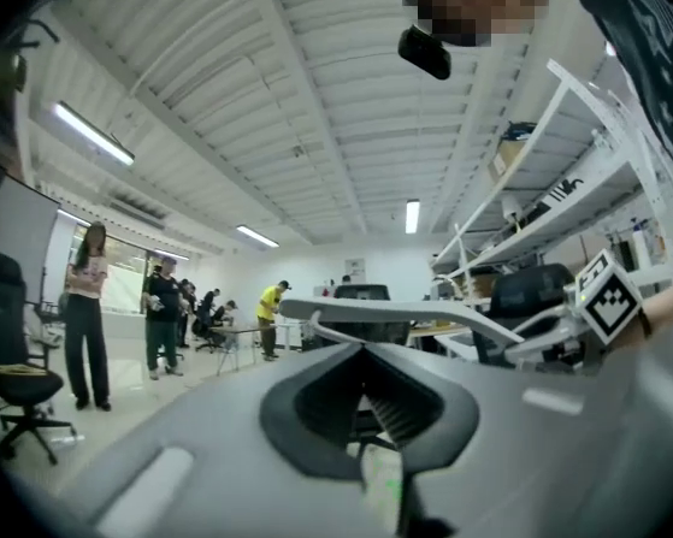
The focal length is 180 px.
Depth reading at the spot at (193, 337)? Give it in meters.
3.72 m
Depth reading at the spot at (190, 238)? Give it in meters.
4.14 m
Depth reading at the spot at (389, 114)? Give it in meters.
1.38 m
Depth reading at the spot at (242, 256)? Give it in meters.
4.86 m
Depth reading at the spot at (405, 112)? Give it in meters.
1.33 m
Depth reading at the spot at (190, 269)? Give it in meters.
5.25 m
Find the distance between the spot at (467, 190) and the camera. Give it in meters.
2.39 m
How far apart, point to point, are the spot at (190, 269) and the spot at (242, 256)? Give it in meters.
2.25 m
